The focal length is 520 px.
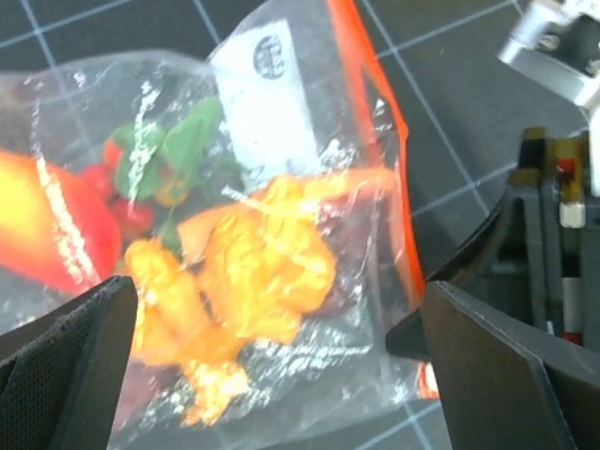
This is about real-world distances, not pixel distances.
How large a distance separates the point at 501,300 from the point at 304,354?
11.2cm

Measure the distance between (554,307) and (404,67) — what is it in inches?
8.26

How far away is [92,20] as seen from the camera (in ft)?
1.108

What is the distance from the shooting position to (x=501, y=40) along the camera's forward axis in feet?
1.219

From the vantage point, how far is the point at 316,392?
296 millimetres

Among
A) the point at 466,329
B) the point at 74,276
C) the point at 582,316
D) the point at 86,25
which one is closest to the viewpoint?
the point at 466,329

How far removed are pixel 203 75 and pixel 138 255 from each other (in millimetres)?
121

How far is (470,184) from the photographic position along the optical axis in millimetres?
344

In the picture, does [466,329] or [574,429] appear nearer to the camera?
[574,429]

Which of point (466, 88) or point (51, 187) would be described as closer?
point (51, 187)

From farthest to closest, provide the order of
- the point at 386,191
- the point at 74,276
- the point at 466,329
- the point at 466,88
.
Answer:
the point at 466,88 → the point at 386,191 → the point at 74,276 → the point at 466,329

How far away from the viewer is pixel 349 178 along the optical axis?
11.97 inches

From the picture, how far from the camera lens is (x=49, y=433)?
93 mm

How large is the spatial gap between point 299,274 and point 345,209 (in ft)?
0.165

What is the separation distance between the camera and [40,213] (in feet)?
0.881

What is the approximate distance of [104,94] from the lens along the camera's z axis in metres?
0.308

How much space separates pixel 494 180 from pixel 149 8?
0.258m

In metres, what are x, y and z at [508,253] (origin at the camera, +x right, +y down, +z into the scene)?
(0.085, 0.012, 0.212)

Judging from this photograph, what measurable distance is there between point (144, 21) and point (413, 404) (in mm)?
299

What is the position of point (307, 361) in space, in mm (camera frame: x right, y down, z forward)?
(4, 75, 286)

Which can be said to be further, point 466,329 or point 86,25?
point 86,25

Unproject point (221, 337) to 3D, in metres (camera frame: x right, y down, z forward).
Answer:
(-0.040, 0.057, 0.262)

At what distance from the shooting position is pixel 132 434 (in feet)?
0.927
